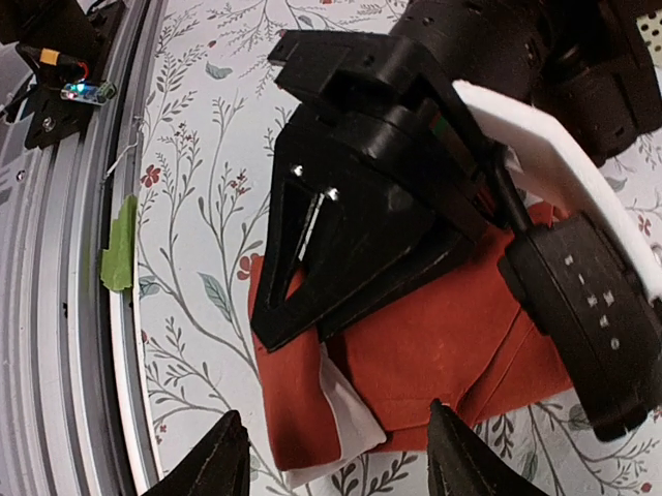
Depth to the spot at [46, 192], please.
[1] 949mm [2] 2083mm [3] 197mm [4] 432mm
3
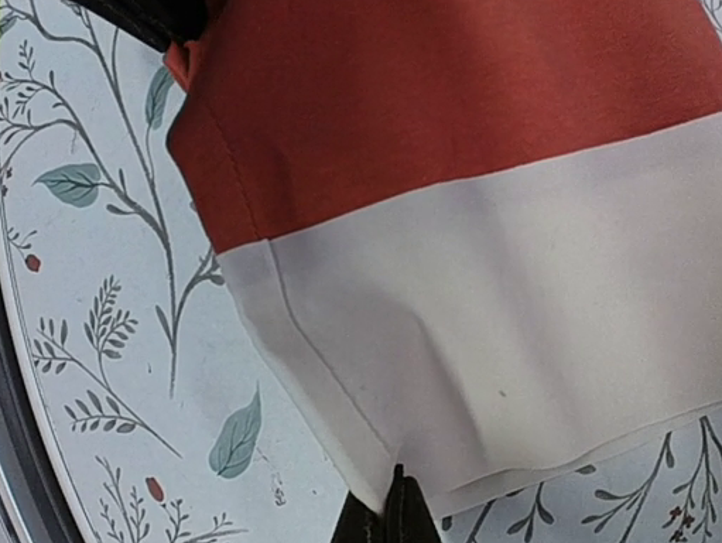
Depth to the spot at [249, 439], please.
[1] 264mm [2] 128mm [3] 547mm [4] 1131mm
2
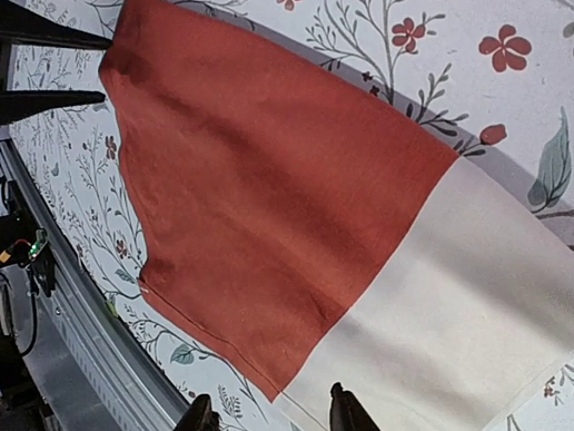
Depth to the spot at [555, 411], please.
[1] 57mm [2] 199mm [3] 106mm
3
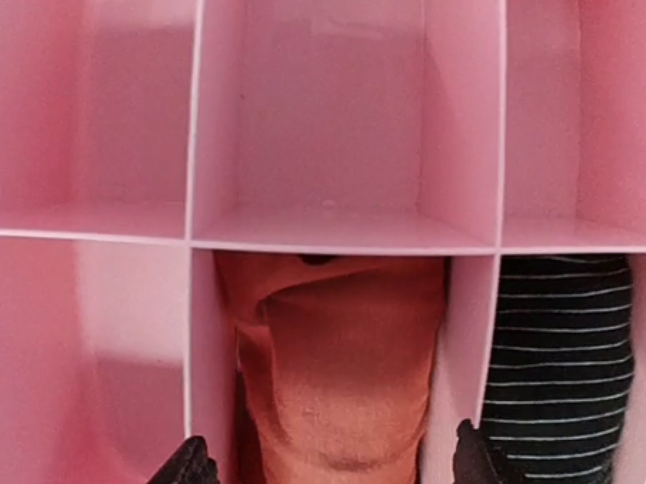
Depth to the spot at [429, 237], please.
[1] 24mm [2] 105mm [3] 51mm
2
